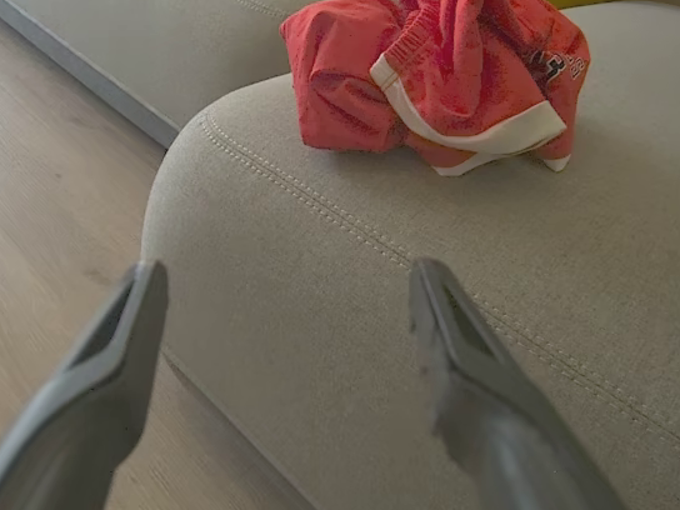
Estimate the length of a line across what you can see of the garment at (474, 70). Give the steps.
True span ≈ 21.3 cm
Edges: (282, 30), (578, 93)
Span in pixels = √((578 − 282)² + (93 − 30)²) = 303 px
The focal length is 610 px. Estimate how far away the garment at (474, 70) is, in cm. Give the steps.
Depth = focal length × true span ÷ span in pixels = 610 × 21.3 ÷ 303 = 42.9 cm
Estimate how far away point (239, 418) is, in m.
0.515
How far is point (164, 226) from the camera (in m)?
0.525
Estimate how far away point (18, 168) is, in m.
0.985
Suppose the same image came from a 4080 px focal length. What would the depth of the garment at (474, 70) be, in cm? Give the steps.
Depth = focal length × true span ÷ span in pixels = 4080 × 21.3 ÷ 303 = 286.8 cm
